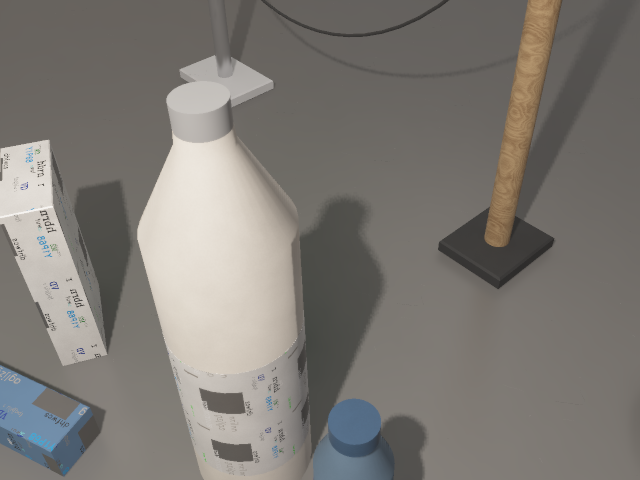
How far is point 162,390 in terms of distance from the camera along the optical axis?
0.579 meters

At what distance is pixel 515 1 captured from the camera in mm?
1134

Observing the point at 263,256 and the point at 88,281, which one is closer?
the point at 263,256

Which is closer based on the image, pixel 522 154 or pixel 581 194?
pixel 522 154

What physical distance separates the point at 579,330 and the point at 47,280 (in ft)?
1.485

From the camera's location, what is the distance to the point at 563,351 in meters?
0.599

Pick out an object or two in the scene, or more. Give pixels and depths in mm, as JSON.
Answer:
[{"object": "box", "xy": [51, 250], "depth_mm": 518}]

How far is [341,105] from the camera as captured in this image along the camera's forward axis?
90.7 centimetres

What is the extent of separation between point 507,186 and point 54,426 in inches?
16.85

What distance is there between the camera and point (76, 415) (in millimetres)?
520

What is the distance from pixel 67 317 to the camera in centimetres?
56.5

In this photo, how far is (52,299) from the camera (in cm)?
54.8

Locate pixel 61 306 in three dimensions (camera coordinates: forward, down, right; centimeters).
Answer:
(55.5, 5.3, -20.8)

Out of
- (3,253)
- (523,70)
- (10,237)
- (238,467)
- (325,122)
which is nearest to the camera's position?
(238,467)

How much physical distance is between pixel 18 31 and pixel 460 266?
0.821 m

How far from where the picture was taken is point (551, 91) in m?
0.921

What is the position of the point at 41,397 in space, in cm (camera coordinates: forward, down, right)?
(53.2, 12.1, -21.5)

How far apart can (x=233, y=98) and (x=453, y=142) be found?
11.39 inches
